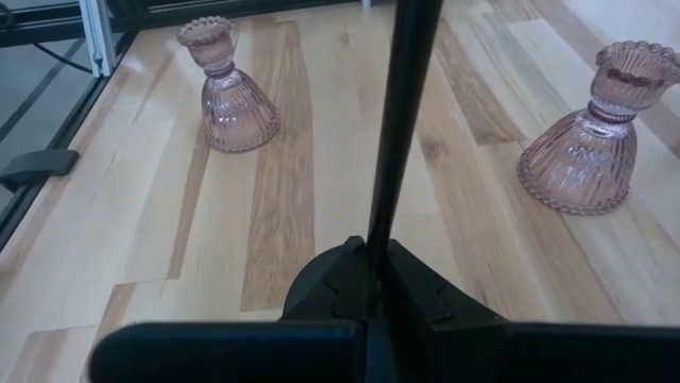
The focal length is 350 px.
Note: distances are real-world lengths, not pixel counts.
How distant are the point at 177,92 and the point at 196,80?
0.024 m

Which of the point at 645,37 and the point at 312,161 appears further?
the point at 645,37

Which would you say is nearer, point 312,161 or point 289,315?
point 289,315

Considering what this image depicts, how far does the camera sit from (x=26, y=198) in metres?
0.284

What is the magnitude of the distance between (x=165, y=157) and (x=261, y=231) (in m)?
0.127

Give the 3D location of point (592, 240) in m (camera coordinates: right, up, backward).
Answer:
(0.155, -0.029, -0.212)

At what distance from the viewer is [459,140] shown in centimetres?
27.6

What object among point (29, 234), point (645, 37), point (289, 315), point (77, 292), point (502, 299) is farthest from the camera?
point (645, 37)

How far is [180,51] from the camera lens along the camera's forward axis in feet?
1.361

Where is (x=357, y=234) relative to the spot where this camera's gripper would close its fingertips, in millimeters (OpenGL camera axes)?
(0, -9, -123)

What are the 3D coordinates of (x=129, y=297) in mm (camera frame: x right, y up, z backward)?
(-136, -66, -219)

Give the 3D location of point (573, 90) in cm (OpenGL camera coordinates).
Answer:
(20.2, 9.0, -30.0)

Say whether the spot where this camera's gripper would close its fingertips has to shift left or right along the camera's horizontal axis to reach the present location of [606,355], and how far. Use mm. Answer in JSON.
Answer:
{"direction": "right", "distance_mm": 16}

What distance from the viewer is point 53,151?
30.6 cm

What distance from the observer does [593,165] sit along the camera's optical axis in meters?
0.210

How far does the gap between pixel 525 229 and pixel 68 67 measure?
520 millimetres

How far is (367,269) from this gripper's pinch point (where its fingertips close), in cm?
2.7

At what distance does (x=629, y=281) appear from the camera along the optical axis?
19.5 cm

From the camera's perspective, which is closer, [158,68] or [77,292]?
[77,292]

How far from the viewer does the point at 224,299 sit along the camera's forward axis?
0.696 feet

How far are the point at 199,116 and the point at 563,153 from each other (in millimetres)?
302

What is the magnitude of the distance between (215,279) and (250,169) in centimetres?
9.4

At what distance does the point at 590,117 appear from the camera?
202mm

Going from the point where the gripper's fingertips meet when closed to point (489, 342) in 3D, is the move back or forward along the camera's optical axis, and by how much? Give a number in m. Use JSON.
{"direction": "back", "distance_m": 0.070}

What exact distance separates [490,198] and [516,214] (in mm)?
20

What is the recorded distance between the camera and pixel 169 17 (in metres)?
0.458

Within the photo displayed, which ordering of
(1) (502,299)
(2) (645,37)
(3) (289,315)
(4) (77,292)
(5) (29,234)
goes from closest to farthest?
(3) (289,315)
(1) (502,299)
(4) (77,292)
(5) (29,234)
(2) (645,37)
